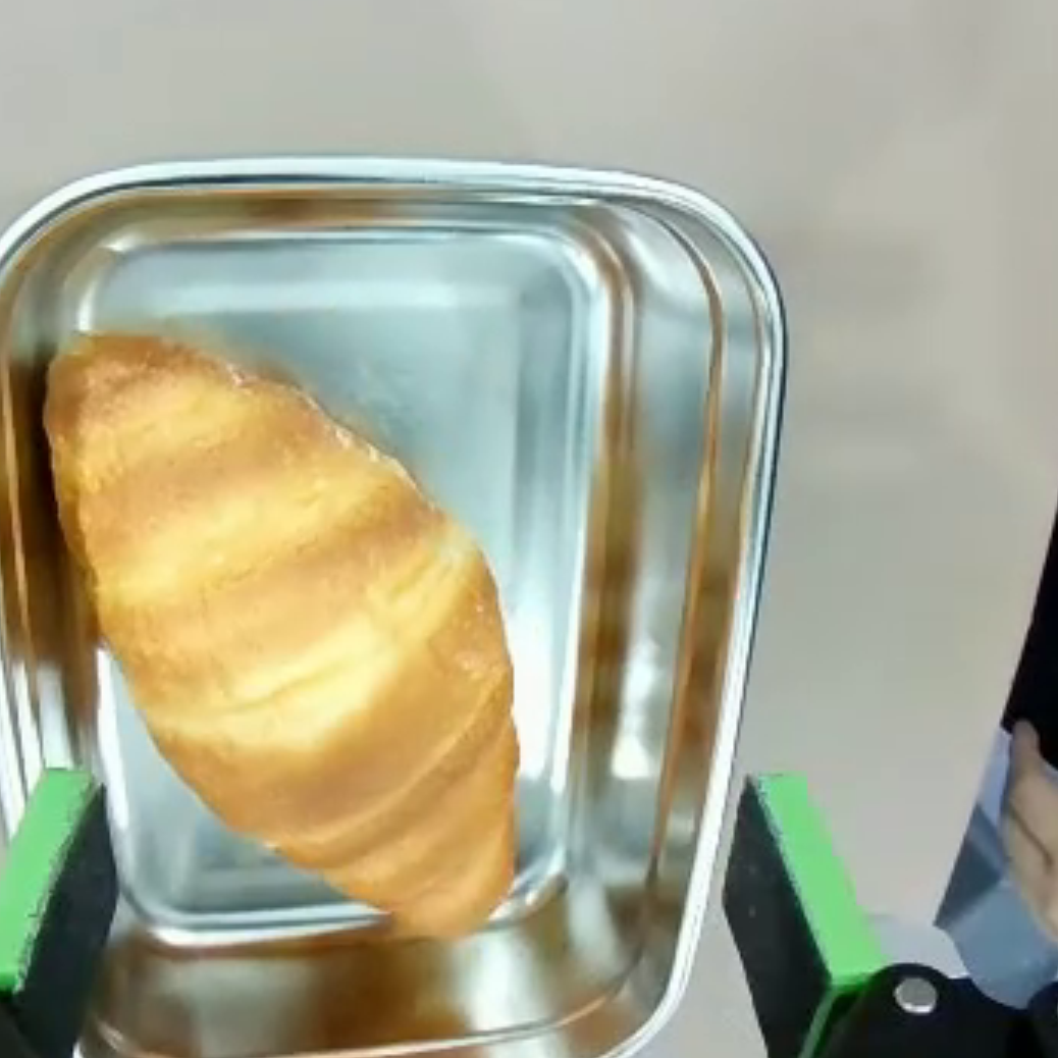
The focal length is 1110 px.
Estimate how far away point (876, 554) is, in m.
0.253
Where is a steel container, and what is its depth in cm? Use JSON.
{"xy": [689, 282], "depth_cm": 18.3}
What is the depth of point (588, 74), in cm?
20.6
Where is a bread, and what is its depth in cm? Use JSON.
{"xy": [288, 625], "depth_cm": 17.6}
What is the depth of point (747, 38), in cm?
20.9
